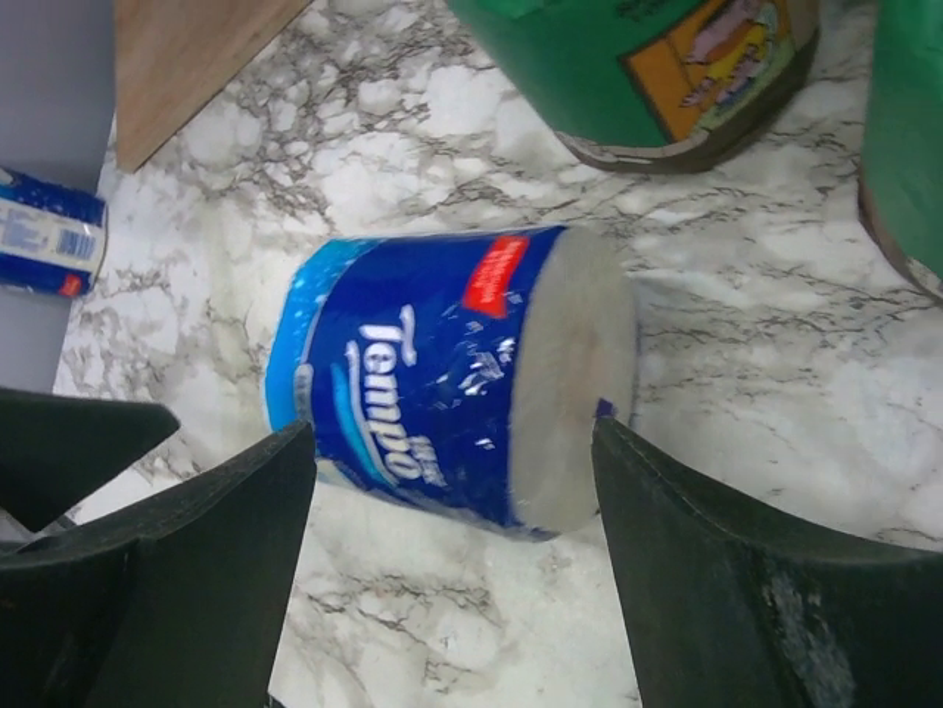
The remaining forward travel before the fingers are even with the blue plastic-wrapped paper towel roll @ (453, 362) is 1 inch.
